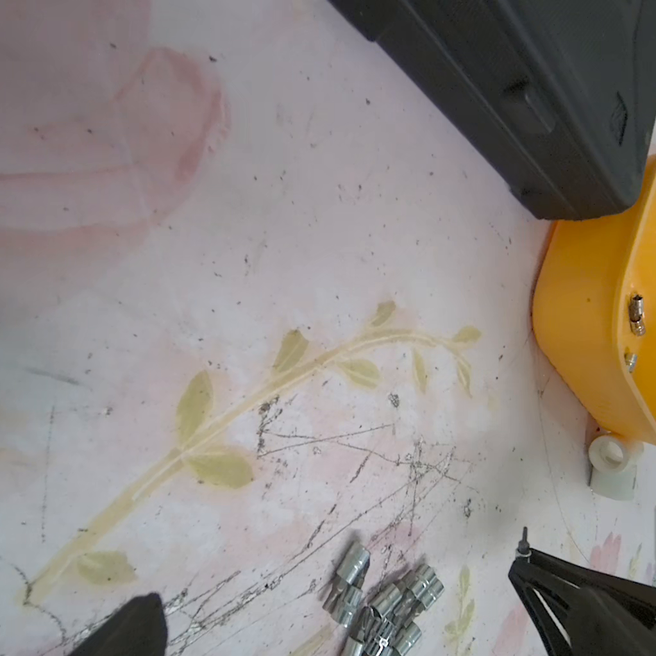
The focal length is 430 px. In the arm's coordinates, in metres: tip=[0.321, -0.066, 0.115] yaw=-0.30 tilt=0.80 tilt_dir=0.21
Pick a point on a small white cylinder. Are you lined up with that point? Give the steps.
Small white cylinder: pixel (613, 472)
Going straight down, the gripper lands at: (199, 492)
Error right in the picture ≈ 0.371 m
Error up in the picture ≈ -0.070 m (measured in the arm's xy plane; from this camera angle, the point appears above the landing spot)
Picture right, in the arm's axes = (cos(yaw), sin(yaw)) = (cos(-0.30), sin(-0.30)) = (0.955, -0.296)
Picture up, in the arm's axes = (-sin(yaw), cos(yaw)) = (0.296, 0.955)
Move = error right · picture right + error up · picture up = 0.371 · (0.955, -0.296) + (-0.070) · (0.296, 0.955) = (0.334, -0.177) m
New position = tip + move = (0.321, -0.066) + (0.334, -0.177) = (0.655, -0.243) m
Length of the move = √(0.334² + (-0.177)²) = 0.378 m
Lined up (within 0.02 m)? 0.378 ≥ 0.02, so no
